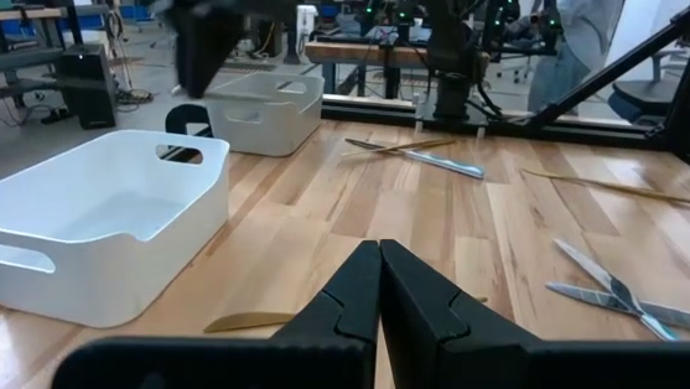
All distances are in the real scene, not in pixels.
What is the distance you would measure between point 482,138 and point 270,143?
1.190 feet

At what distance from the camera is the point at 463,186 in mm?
520

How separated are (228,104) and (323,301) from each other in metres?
0.551

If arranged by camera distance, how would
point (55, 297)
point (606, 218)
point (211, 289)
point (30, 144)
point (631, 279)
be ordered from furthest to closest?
point (30, 144) > point (606, 218) > point (631, 279) > point (211, 289) > point (55, 297)

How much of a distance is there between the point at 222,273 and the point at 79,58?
3.515 m

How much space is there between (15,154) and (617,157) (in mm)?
3392

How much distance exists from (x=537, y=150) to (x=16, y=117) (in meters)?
4.128

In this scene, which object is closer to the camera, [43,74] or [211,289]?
[211,289]

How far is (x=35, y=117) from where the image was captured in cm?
338.9

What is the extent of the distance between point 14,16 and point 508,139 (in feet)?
12.232

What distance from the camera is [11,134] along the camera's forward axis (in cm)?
302.6

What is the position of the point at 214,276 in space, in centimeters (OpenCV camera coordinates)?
(-11.3, 7.1, 34.8)

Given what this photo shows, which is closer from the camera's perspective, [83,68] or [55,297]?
[55,297]

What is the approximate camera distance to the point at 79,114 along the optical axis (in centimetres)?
321.1

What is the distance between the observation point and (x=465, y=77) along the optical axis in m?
0.675

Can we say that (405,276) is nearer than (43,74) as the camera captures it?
Yes

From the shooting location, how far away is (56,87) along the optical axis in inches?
132.37

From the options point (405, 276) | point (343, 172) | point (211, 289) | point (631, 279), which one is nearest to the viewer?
point (405, 276)

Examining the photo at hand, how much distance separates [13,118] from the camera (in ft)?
10.836

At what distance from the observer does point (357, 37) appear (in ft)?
6.148

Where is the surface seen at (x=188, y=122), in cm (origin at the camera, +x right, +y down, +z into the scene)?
(-25.5, -11.8, 65.2)

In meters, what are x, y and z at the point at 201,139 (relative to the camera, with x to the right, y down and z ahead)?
(-0.151, -0.058, 0.420)

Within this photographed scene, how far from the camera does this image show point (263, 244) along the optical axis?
0.392 meters
